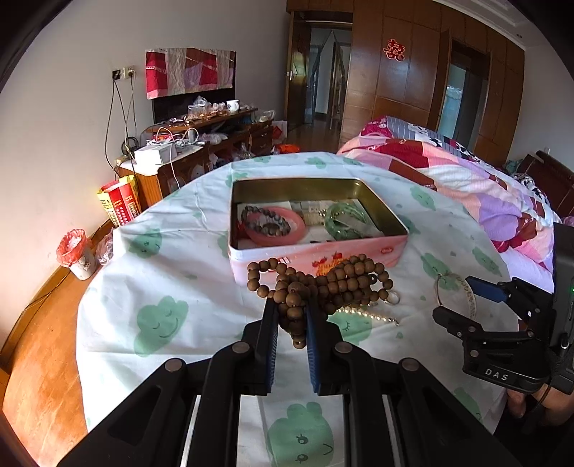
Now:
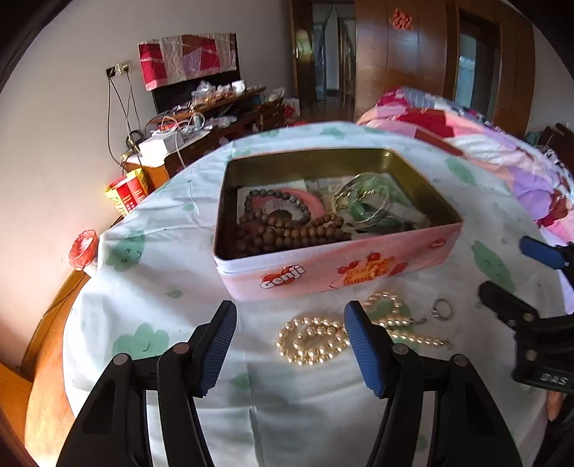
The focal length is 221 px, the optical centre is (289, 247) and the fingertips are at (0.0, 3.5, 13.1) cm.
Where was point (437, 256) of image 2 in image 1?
[389, 260]
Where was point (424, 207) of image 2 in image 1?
[382, 225]
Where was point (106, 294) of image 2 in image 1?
[129, 274]
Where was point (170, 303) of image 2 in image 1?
[188, 281]
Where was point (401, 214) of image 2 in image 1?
[363, 230]
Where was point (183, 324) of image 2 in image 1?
[200, 296]
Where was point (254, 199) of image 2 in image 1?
[248, 214]
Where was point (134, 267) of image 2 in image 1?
[154, 256]
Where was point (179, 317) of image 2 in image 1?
[197, 291]
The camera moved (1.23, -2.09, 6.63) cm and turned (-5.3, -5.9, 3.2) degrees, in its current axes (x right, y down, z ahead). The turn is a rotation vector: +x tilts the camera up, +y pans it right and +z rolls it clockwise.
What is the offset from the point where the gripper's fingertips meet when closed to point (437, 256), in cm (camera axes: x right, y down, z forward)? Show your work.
Same point in image 1: (389, 260)
Lens distortion: large, but it mostly cancels out here
With the camera's turn undone = (389, 260) rotated by (5.3, 5.9, -3.2) degrees = (418, 233)
Parallax in y = 233 − 256 = -23 px
Pixels from centre = 233 − 247 = -14 px
Depth = (focal length × move down − pixels from centre × move ahead) / parallax = (221 × (-2.09) − (-14) × 6.63) / (-23) = (-461.89 − (-92.82)) / (-23) = -369.07 / (-23) = 16.0 cm
Right of the camera ≈ 12.9 cm
Down from the camera ≈ 0.8 cm
Offset = (right, down, depth) − fingertips = (12.9, 0.8, 16.0) − (0.0, 3.5, 13.1) = (12.9, -2.7, 2.9) cm
Between the fingers? no
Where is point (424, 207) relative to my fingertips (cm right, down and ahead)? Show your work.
Same point in image 1: (382, 225)
Lens distortion: too large to triangulate
Estimated depth ≈ 19.5 cm
Right of the camera ≈ 14.0 cm
Down from the camera ≈ -4.1 cm
Offset = (right, down, depth) − fingertips = (14.0, -4.1, 19.5) − (0.0, 3.5, 13.1) = (14.0, -7.6, 6.4) cm
Between the fingers? no
